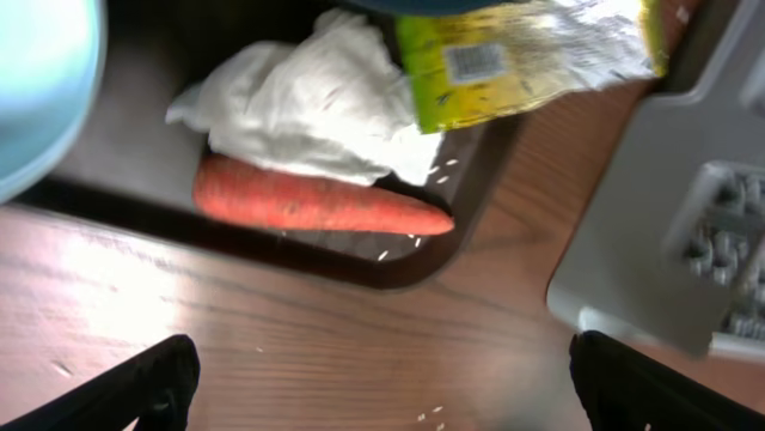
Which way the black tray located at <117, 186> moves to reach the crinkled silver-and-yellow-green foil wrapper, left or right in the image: right.
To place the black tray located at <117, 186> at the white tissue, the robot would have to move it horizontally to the right in the image.
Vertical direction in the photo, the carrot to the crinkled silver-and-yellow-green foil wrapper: up.
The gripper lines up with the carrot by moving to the left.
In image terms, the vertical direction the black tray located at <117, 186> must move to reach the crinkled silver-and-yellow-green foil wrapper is up.
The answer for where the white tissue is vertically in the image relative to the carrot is up.
